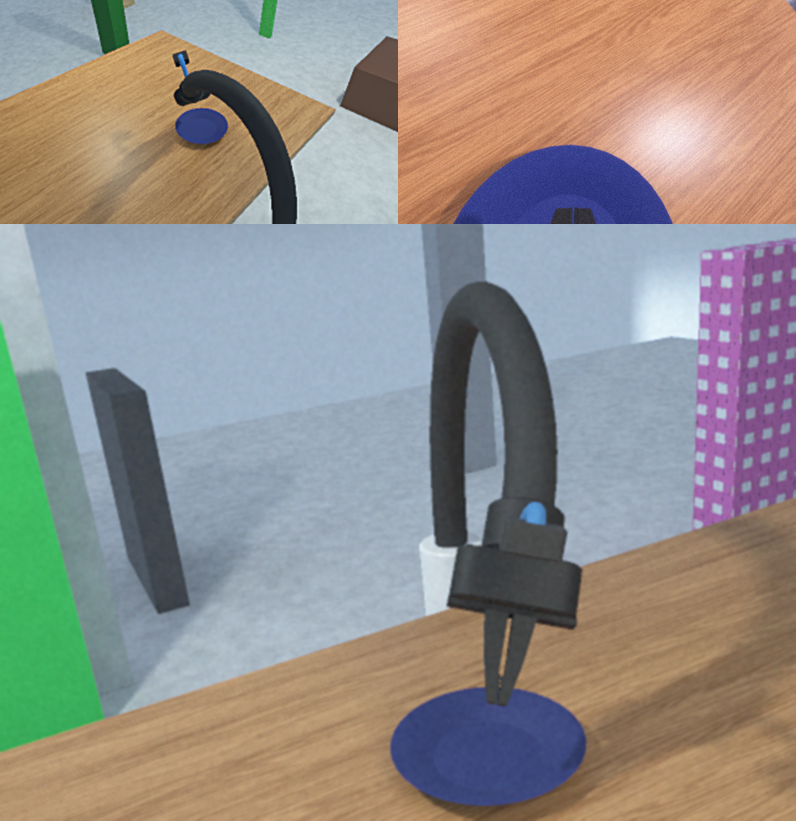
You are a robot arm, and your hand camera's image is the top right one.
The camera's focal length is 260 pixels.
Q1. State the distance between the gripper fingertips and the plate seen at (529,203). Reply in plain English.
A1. Around 82 mm to the plate seen at (529,203).

